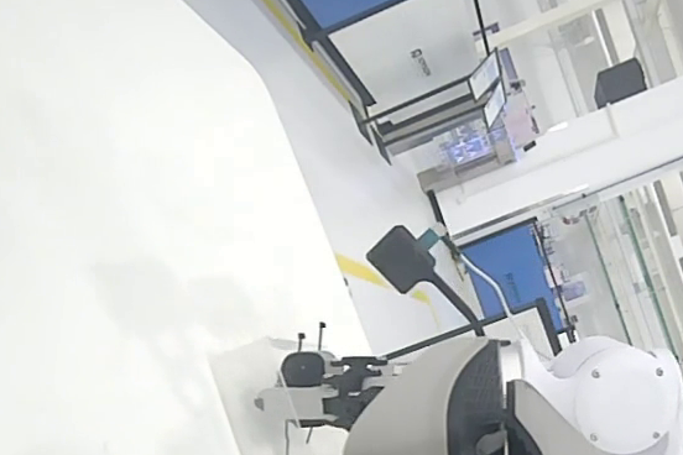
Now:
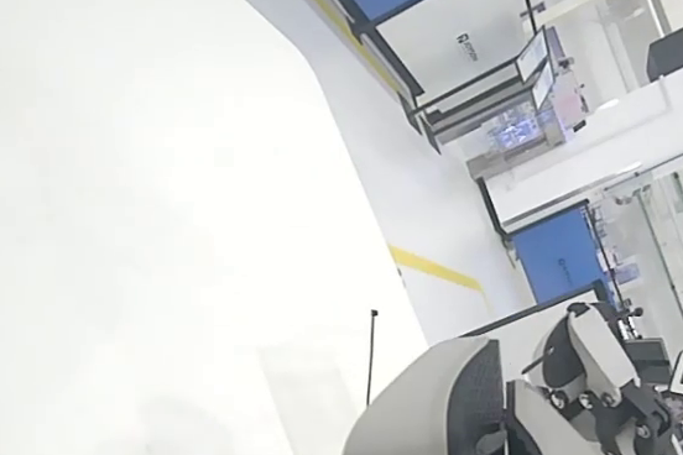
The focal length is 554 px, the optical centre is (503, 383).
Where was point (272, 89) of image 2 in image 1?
[224, 104]
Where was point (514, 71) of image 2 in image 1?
[466, 88]
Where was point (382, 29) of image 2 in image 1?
[335, 37]
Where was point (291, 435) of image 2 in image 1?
[234, 441]
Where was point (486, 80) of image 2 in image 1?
[439, 96]
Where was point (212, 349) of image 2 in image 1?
[159, 356]
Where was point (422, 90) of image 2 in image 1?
[374, 101]
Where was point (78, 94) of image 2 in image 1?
[35, 109]
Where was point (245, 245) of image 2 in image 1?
[194, 256]
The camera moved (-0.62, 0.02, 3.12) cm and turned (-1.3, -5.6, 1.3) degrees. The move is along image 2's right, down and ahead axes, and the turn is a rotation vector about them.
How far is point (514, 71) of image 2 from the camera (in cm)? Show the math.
Same point in image 1: (466, 88)
Lens distortion: small
With the camera's turn undone = (466, 88) rotated by (1.3, 5.6, -1.3) degrees = (513, 73)
Shift in y = 73 - 71 = 2 px, too small to triangulate
Estimated depth ≈ 359.4 cm
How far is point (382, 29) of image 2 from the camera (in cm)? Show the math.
Same point in image 1: (335, 37)
Lens distortion: small
With the camera's turn undone = (335, 37) rotated by (1.3, 5.6, -1.3) degrees = (383, 32)
Shift in y = 32 - 29 = 3 px, too small to triangulate
Estimated depth ≈ 292.6 cm
